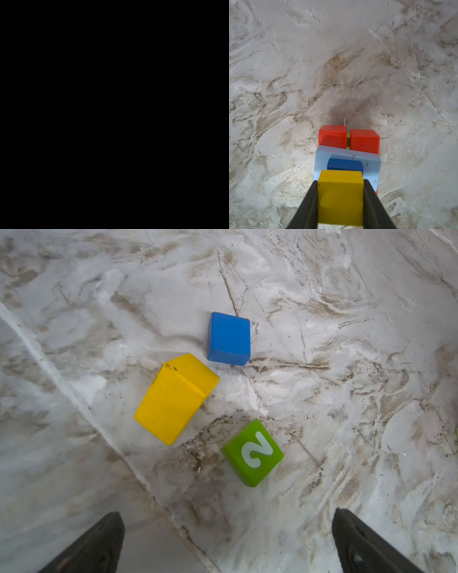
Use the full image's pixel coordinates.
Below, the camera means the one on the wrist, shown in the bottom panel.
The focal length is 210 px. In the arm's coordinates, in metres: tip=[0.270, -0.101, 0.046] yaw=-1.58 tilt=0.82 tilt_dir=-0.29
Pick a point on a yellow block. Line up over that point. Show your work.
Yellow block: at (175, 398)
Spot straight below the gripper: (208, 513)
Offset right in the image ≈ -0.026 m
Offset up in the image ≈ 0.061 m
Image right, in the arm's axes = (cos(yaw), sin(yaw)) = (cos(-1.58), sin(-1.58)) = (-0.009, -1.000)
Image up, in the arm's axes = (-sin(yaw), cos(yaw)) = (1.000, -0.009)
Move = offset right × image right + offset up × image up = -0.026 × (-0.009, -1.000) + 0.061 × (1.000, -0.009) = (0.061, 0.025) m
Target = tip + move = (0.270, -0.101) + (0.061, 0.025) = (0.331, -0.076) m
Length of the move = √(0.061² + 0.025²) = 0.066 m
Already lined up (within 0.02 m)? 0.066 ≥ 0.02, so no
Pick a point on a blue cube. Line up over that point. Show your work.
Blue cube: at (229, 338)
Spot straight below the gripper: (208, 513)
Offset right in the image ≈ 0.008 m
Offset up in the image ≈ 0.108 m
Image right, in the arm's axes = (cos(yaw), sin(yaw)) = (cos(-1.58), sin(-1.58)) = (-0.009, -1.000)
Image up, in the arm's axes = (-sin(yaw), cos(yaw)) = (1.000, -0.009)
Move = offset right × image right + offset up × image up = 0.008 × (-0.009, -1.000) + 0.108 × (1.000, -0.009) = (0.108, -0.009) m
Target = tip + move = (0.270, -0.101) + (0.108, -0.009) = (0.378, -0.110) m
Length of the move = √(0.108² + (-0.009)²) = 0.108 m
Already lined up (within 0.02 m)? 0.108 ≥ 0.02, so no
